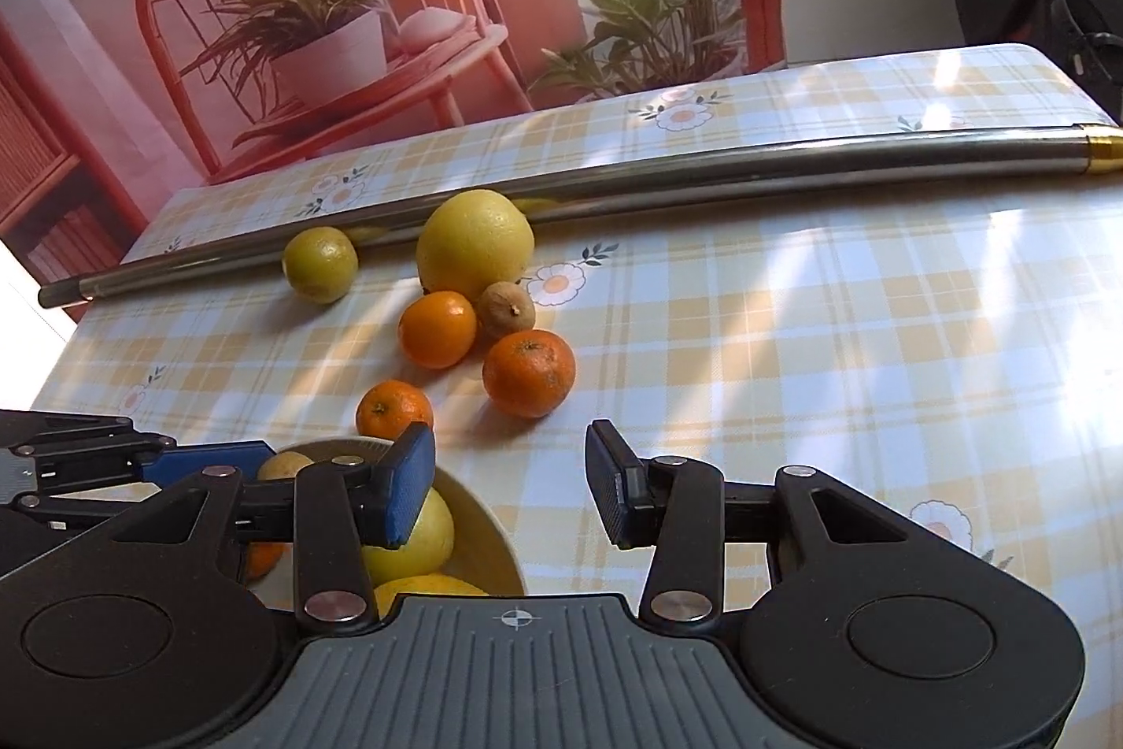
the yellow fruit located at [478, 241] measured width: 0.060 m
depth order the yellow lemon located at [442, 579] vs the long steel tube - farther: the long steel tube
